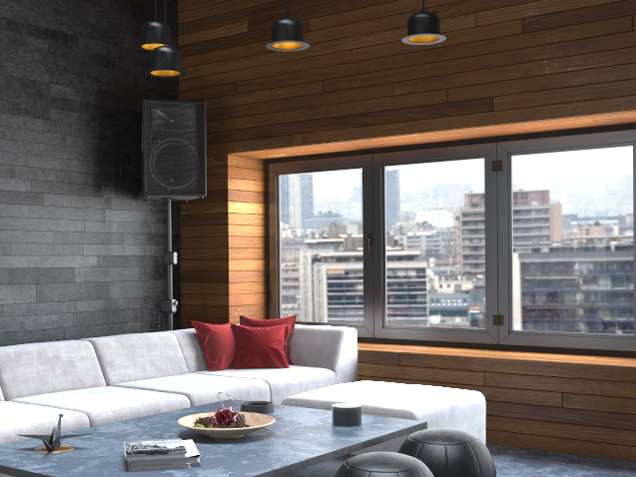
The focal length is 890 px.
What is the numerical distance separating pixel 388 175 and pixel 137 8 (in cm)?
227

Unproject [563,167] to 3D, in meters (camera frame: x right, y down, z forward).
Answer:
(1.56, -0.45, 5.74)

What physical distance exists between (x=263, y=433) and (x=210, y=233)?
3373 mm

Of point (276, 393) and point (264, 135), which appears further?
point (264, 135)

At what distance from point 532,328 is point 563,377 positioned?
0.64m

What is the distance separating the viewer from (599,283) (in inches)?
220

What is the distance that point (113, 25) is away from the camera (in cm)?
646

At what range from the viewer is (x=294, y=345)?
599cm

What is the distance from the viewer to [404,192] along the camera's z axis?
20.9ft

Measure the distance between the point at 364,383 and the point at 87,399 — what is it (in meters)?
1.52

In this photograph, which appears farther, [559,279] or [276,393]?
[559,279]

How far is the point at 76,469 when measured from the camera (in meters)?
2.96

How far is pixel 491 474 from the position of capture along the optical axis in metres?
3.40

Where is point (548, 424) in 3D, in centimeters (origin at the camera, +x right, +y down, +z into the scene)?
(136, 110, 527)

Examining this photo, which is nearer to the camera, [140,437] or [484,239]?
[140,437]

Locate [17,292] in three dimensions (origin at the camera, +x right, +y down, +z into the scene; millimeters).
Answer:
(-1967, 355, 5699)

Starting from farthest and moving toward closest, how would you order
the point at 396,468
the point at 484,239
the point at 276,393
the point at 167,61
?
the point at 484,239, the point at 276,393, the point at 167,61, the point at 396,468

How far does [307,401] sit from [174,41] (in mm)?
3645

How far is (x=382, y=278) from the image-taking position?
6460 mm

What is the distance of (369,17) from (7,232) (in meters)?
2.79

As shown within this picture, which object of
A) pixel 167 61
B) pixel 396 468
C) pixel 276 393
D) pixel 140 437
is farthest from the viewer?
pixel 276 393

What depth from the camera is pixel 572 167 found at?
5706 mm

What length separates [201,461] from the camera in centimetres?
308
